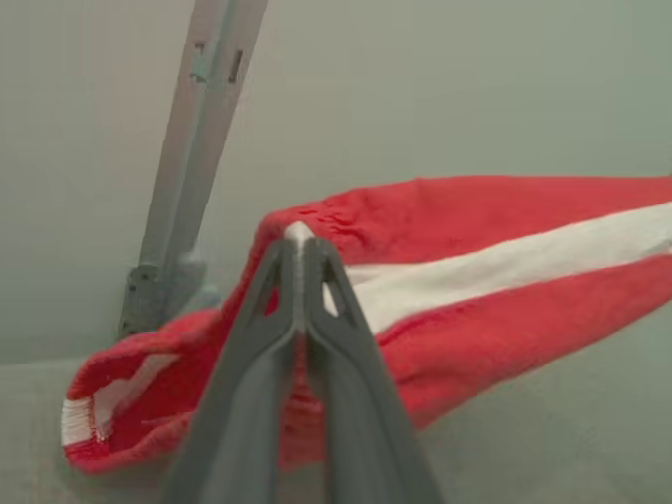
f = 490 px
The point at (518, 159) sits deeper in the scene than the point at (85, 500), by 0.570m.
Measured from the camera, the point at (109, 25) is 0.394m away.
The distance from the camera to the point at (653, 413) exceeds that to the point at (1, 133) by 0.078m.
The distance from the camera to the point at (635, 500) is 0.362m.
